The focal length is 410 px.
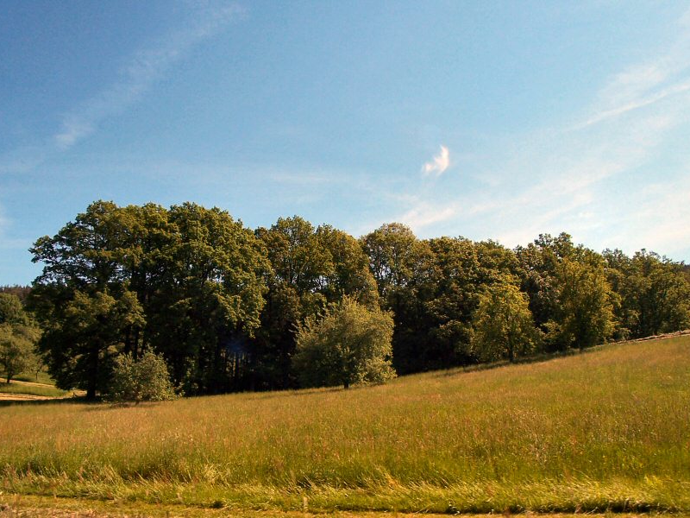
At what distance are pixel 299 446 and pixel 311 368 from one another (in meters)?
22.8

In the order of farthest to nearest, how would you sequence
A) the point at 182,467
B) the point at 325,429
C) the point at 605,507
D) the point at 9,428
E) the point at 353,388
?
the point at 353,388, the point at 9,428, the point at 325,429, the point at 182,467, the point at 605,507

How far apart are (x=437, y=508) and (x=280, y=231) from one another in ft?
158

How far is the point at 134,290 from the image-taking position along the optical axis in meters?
39.3

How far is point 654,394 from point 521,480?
371 inches

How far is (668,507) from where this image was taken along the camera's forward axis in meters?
5.29

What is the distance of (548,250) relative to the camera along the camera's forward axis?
205 ft

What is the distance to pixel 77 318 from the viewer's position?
106ft

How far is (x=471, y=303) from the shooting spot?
54.8m

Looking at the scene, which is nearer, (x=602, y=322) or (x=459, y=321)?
(x=602, y=322)

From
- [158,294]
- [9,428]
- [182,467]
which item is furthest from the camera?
[158,294]

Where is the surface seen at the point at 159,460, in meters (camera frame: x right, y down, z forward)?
(-3.98, 4.34, 8.93)

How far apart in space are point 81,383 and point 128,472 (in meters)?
34.6

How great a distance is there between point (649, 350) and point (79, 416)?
121 feet

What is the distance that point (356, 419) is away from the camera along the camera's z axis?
1294cm

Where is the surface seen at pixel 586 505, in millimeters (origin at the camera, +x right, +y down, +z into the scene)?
(3345, 3407, 5592)

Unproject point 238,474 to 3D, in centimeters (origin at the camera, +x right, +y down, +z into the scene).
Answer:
(-211, 428, 820)

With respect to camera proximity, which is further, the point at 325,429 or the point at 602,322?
the point at 602,322

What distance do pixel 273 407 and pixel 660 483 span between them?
17200 mm

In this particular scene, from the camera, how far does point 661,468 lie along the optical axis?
21.2 ft

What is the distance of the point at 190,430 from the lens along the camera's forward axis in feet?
43.2

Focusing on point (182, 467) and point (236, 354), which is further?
point (236, 354)

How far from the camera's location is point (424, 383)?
88.2ft
